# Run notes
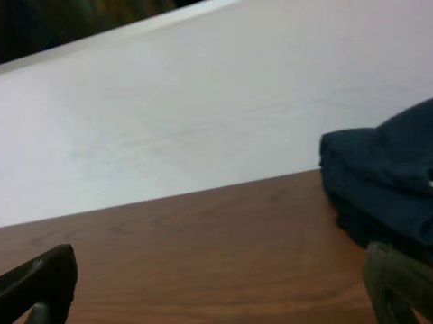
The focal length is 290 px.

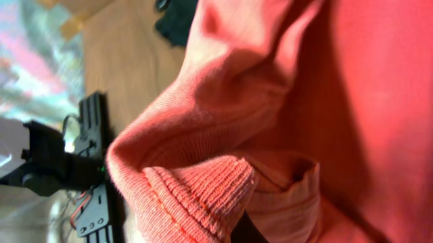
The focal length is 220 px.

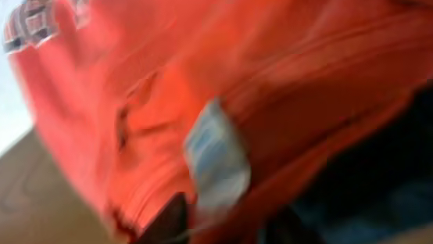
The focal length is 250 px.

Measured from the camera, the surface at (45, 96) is 6.4 inches away.
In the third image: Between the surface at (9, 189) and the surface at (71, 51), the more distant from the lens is the surface at (9, 189).
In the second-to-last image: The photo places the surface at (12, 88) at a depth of 30.8 inches.
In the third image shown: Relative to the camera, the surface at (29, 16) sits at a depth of 6.4 inches.
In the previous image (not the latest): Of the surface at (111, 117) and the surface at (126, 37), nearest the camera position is the surface at (111, 117).
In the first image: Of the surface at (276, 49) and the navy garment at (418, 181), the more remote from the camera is the surface at (276, 49).
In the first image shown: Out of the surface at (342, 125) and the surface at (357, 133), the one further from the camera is the surface at (342, 125).
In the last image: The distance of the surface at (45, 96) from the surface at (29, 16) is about 2.0 inches.
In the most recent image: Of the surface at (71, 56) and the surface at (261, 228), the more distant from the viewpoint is the surface at (71, 56).
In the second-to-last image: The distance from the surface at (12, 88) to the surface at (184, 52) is 28.7 inches.
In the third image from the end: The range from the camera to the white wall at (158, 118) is 24.3 inches.
